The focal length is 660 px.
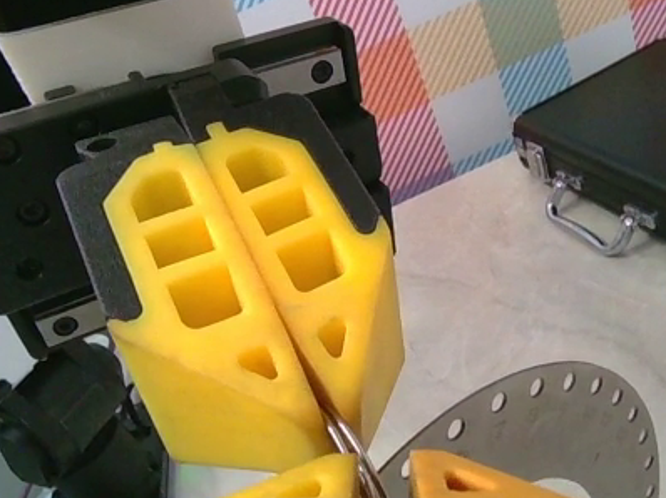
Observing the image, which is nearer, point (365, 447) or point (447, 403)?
point (365, 447)

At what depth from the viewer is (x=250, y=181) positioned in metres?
0.13

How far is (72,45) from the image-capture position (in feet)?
0.47

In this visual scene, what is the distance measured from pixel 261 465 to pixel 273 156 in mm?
56

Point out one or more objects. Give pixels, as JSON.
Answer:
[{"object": "grey perforated disc", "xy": [564, 423]}, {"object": "thin silver keyring", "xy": [377, 487]}]

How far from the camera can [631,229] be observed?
51.9 centimetres

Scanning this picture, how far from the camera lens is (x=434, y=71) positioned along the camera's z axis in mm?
742

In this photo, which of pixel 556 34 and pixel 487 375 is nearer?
pixel 487 375

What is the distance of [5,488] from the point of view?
23.74 inches

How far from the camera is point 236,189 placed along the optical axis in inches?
4.78

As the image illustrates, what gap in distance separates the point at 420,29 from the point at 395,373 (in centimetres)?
66.1

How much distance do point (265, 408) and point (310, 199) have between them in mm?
40

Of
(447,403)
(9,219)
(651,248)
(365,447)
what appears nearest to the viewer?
(365,447)

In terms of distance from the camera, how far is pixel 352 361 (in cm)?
10.2

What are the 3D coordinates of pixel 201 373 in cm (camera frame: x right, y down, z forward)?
(-2.0, 1.9, 10.0)

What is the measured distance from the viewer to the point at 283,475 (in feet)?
0.27

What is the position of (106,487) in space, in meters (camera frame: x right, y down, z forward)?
(-0.163, 0.172, 0.484)

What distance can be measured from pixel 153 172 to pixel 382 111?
2.147ft
